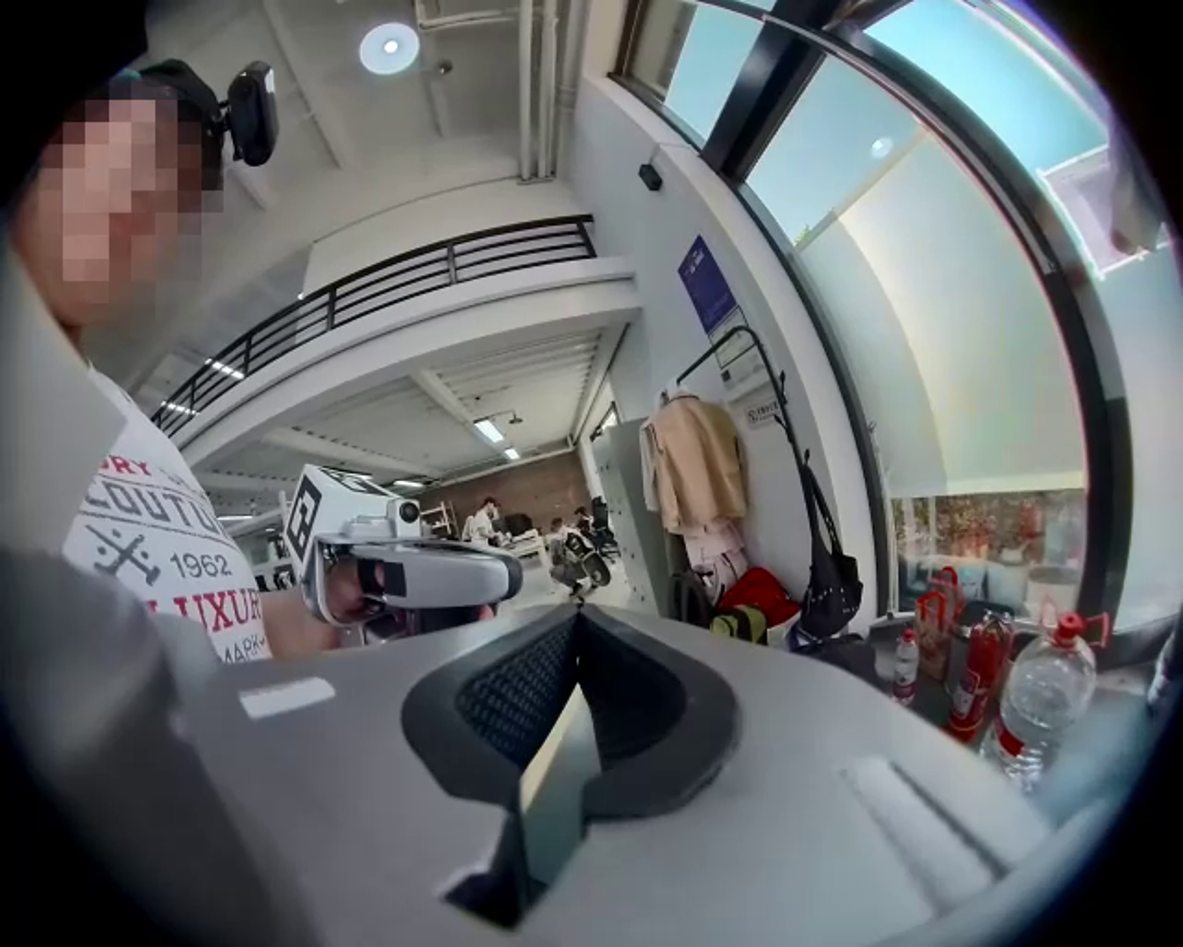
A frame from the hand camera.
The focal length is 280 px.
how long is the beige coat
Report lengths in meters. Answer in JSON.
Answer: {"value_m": 0.726}
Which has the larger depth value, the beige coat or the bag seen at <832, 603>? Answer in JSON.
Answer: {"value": "beige coat"}
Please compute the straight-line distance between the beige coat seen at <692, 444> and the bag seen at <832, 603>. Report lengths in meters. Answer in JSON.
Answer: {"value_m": 1.000}
